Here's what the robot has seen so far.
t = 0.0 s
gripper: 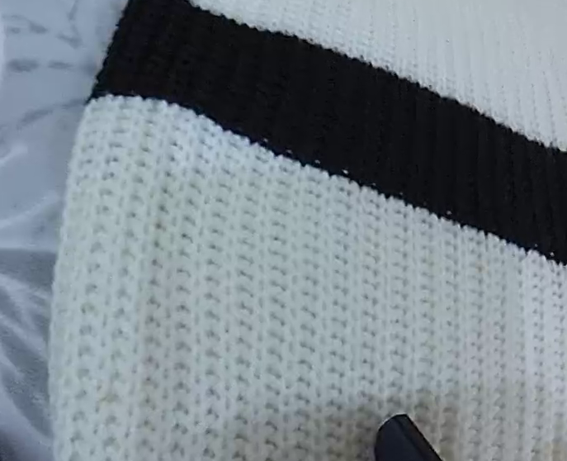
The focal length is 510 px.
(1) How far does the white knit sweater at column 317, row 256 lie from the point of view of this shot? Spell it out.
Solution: five inches
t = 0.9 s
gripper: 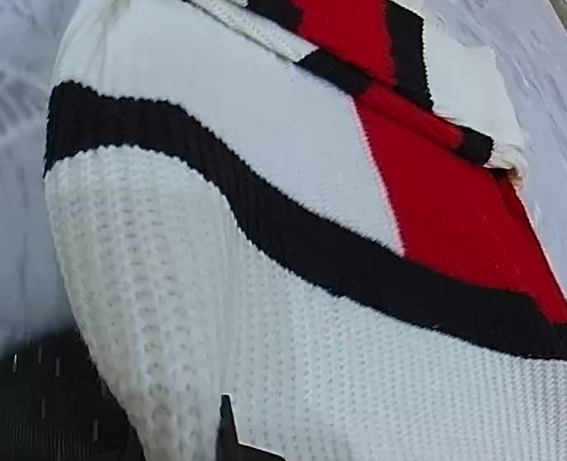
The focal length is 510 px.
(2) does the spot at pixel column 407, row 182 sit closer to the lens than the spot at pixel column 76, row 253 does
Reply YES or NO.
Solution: NO
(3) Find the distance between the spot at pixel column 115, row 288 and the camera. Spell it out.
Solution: five inches
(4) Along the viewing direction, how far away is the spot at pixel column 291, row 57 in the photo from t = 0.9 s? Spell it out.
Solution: twelve inches
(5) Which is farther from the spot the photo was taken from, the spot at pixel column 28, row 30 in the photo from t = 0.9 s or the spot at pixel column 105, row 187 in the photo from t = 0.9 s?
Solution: the spot at pixel column 28, row 30 in the photo from t = 0.9 s
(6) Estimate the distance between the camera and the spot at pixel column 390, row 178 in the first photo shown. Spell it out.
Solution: five inches
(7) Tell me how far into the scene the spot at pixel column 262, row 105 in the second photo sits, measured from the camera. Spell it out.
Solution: eleven inches
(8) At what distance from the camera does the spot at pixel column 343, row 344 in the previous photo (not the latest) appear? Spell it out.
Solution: five inches
